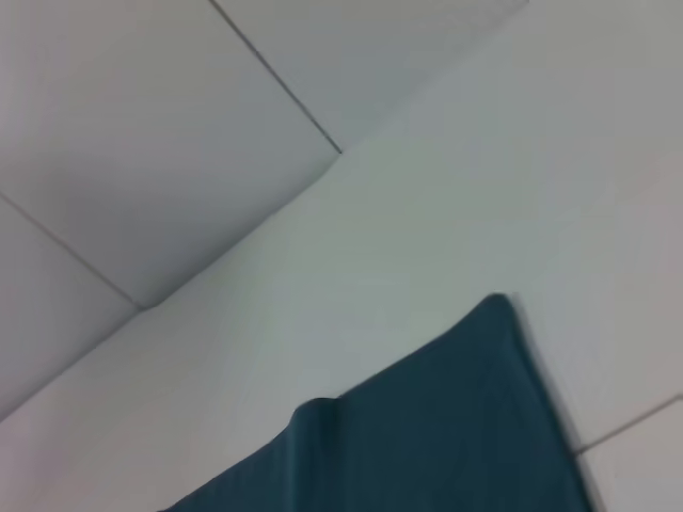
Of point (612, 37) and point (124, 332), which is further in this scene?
point (124, 332)

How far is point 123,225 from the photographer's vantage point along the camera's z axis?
0.919 m

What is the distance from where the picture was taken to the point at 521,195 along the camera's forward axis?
52.7 cm

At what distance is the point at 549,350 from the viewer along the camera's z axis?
0.394m

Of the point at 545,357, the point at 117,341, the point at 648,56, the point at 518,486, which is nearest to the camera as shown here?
the point at 518,486

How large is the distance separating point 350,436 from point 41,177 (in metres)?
0.635

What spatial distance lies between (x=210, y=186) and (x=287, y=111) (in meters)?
0.152

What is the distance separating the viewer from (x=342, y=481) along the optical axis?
432 mm

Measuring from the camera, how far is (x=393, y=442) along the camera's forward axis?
1.399 feet

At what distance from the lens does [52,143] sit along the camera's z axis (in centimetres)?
85.4

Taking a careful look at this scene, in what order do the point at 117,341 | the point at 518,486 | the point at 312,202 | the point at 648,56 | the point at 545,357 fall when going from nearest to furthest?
1. the point at 518,486
2. the point at 545,357
3. the point at 648,56
4. the point at 312,202
5. the point at 117,341

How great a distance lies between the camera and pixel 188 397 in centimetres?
68.4

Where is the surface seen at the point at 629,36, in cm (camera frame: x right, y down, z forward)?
(25.3, -19.9, 58.8)

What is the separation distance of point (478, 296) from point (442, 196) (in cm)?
16.5

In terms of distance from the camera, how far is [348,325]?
56.7 cm

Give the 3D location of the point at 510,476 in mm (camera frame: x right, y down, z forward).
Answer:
(87, 116, 347)

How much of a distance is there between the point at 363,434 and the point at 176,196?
1.811 feet

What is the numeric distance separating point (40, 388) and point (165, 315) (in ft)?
1.056

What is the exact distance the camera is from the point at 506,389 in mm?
390

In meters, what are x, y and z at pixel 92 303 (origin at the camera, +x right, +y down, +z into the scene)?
(-0.386, 0.068, 0.986)

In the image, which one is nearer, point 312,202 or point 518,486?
point 518,486

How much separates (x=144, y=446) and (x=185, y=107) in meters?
0.421

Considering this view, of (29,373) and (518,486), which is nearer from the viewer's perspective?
(518,486)
